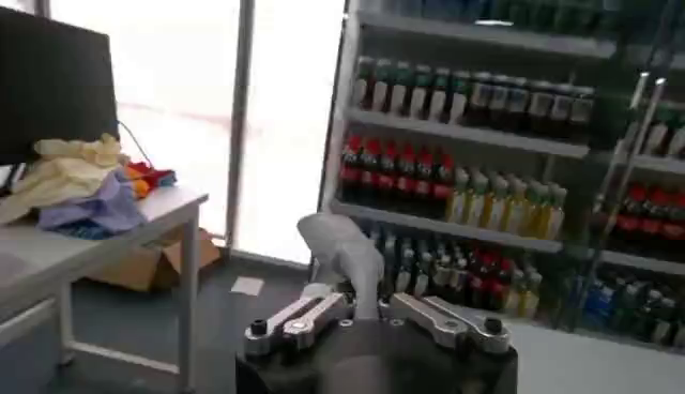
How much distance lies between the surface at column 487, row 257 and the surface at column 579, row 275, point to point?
Best guess: 0.31 meters.
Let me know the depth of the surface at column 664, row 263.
1.25 meters from the camera.
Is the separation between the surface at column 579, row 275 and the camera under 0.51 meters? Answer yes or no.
no
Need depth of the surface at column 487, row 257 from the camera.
Around 1.38 meters.
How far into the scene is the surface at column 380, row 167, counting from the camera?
About 1.34 meters.
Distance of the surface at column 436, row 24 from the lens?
Close to 1.21 meters.
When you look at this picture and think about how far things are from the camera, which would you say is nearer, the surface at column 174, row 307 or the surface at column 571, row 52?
The surface at column 571, row 52 sits closer.
